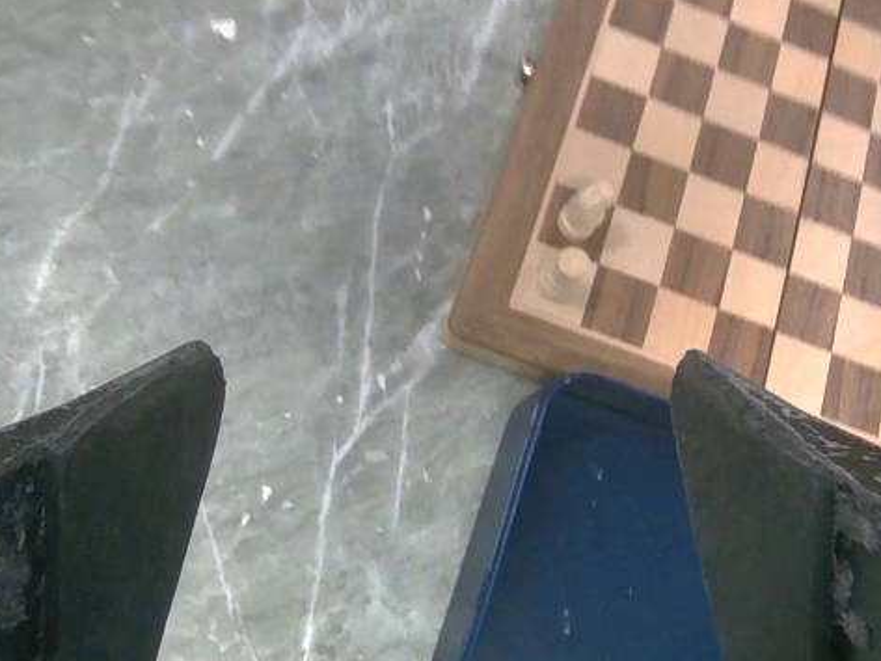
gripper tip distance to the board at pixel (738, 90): 31.0 cm
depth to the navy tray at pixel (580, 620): 34.3 cm
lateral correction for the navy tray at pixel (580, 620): Right 5.0 cm
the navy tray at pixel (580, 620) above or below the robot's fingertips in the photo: Below
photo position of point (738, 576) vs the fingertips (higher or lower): Lower
